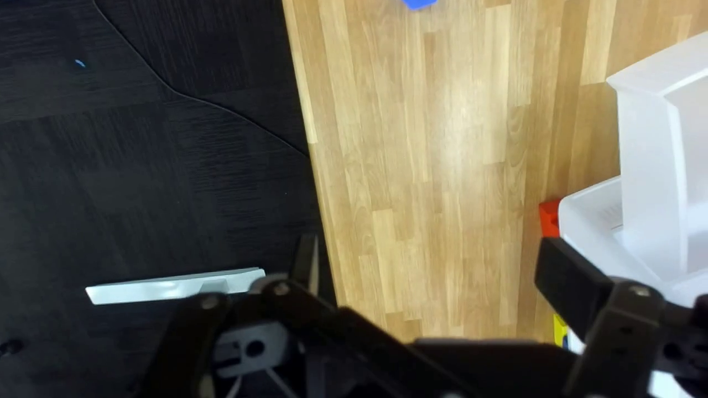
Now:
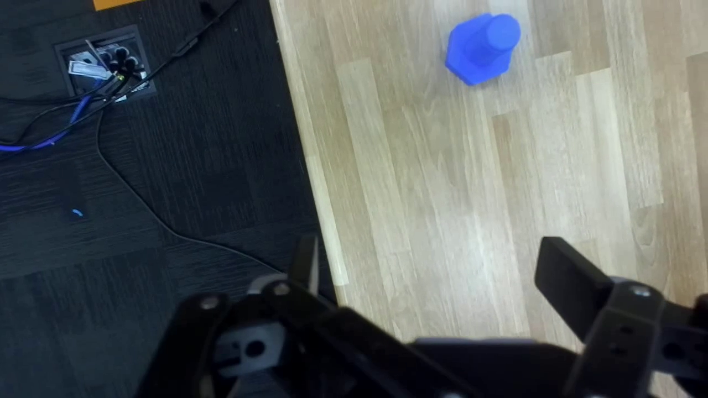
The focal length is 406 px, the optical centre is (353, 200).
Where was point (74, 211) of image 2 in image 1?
[76, 61]
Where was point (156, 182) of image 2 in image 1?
[152, 38]
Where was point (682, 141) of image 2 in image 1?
[550, 62]
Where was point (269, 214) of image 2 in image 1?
[259, 79]
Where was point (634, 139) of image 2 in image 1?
[518, 58]
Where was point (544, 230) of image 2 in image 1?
[449, 116]
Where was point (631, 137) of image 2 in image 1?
[516, 57]
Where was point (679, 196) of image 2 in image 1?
[541, 101]
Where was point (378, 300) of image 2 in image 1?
[336, 155]
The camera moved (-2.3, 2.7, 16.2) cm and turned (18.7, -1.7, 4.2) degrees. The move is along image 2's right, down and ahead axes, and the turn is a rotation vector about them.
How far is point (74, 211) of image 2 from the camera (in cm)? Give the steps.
Match in image 1: (76, 61)
Lens distortion: small
Without the rotation = (76, 61) rotated by (-18.7, 1.7, -4.2) degrees = (101, 218)
Disparity in x = 101 - 74 = 27 px
Pixels from centre = 101 - 353 = -252 px
Depth = (focal length × move right - pixels from centre × move ahead) / disparity = (406 × (-2.3) - (-252) × 16.2) / 27 = (-933.8 - (-4082.4)) / 27 = 3148.6 / 27 = 116.6 cm
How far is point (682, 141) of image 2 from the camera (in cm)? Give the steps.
Match in image 1: (550, 62)
Lens distortion: small
Without the rotation = (550, 62) rotated by (-18.7, 1.7, -4.2) degrees = (547, 185)
Disparity in x = 547 - 682 = -135 px
Pixels from centre = 547 - 353 = 194 px
Depth = (focal length × move right - pixels from centre × move ahead) / disparity = (406 × (-2.3) - 194 × 16.2) / (-135) = (-933.8 - 3142.8) / (-135) = -4076.6 / (-135) = 30.2 cm
